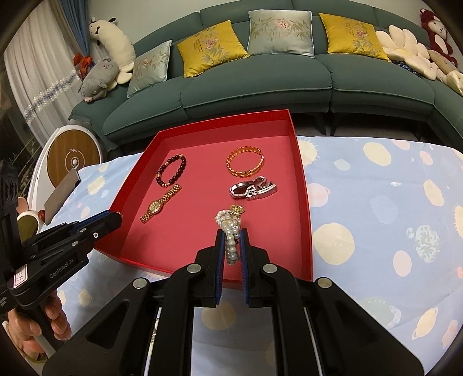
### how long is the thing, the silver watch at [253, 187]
around 5.4 cm

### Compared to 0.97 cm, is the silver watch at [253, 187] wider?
Yes

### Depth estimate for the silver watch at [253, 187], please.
Estimated at 21.2 cm.

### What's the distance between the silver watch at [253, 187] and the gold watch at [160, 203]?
Somewhere around 13.4 cm.

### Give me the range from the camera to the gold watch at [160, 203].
Close to 24.2 cm.

